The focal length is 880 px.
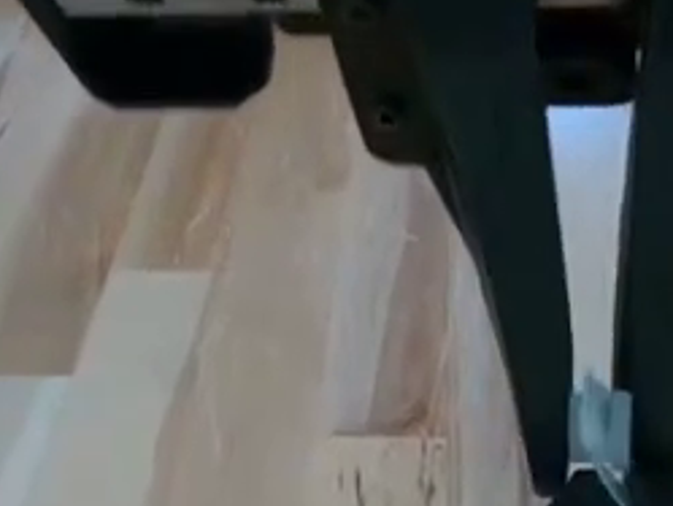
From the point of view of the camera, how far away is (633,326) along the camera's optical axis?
0.102 metres

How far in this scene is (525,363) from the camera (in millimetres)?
104

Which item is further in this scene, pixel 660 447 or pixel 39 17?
pixel 39 17

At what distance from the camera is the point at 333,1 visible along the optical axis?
130 mm

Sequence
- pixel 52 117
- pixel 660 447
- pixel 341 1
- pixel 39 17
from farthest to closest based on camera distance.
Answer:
pixel 52 117 > pixel 39 17 > pixel 341 1 > pixel 660 447

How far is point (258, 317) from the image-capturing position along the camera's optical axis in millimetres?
339

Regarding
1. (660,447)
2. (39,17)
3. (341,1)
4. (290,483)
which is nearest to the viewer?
(660,447)

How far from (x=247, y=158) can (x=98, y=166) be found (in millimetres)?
63

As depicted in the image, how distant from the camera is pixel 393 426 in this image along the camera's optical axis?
0.296m

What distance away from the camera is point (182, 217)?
0.384 meters

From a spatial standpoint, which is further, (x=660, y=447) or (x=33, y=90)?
(x=33, y=90)

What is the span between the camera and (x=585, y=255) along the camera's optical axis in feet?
1.133

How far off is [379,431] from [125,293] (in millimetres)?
118

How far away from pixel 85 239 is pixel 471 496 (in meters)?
0.194

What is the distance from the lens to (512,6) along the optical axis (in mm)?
116

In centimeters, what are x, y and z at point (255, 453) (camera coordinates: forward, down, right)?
(29.3, 6.6, -2.6)

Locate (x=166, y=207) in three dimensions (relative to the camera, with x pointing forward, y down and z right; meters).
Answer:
(0.390, -0.018, -0.068)

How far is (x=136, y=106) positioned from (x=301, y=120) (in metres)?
0.252

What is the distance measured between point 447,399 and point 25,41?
0.310 meters

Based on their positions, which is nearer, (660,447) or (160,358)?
(660,447)

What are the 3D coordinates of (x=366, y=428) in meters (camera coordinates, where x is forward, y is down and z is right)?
(0.296, 0.060, 0.010)

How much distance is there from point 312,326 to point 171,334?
0.051m

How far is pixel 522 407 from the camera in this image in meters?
0.103
